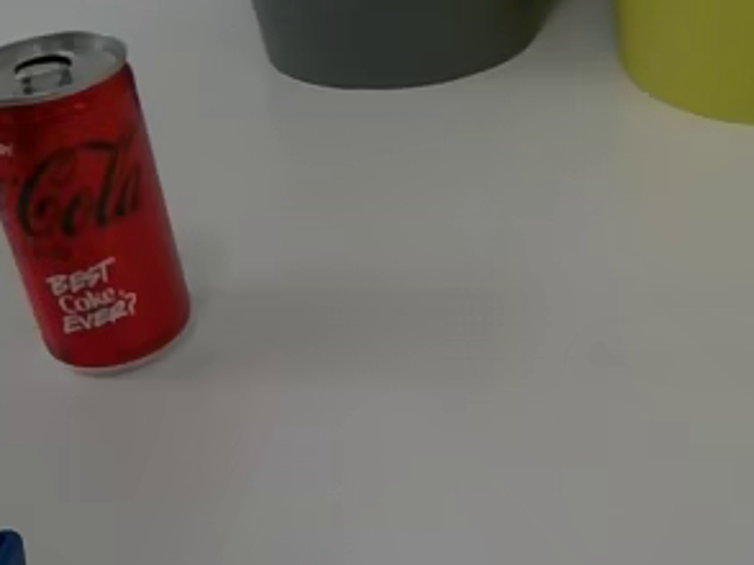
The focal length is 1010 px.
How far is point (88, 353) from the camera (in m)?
0.328
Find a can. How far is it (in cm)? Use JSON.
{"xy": [67, 157], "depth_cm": 29.3}
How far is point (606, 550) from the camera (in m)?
0.256
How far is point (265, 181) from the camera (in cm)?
44.6
